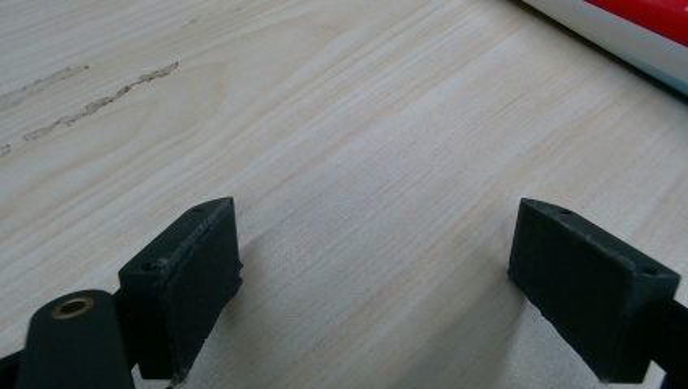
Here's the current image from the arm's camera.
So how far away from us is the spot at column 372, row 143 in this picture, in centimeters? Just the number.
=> 12.6
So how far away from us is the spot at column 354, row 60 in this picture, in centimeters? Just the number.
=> 14.6
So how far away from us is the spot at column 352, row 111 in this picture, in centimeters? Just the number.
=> 13.3
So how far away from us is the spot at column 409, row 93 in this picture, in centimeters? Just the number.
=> 13.8
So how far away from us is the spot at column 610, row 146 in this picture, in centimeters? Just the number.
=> 12.6
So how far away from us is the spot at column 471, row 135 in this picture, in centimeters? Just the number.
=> 12.8
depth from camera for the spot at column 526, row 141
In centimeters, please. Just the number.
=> 12.7
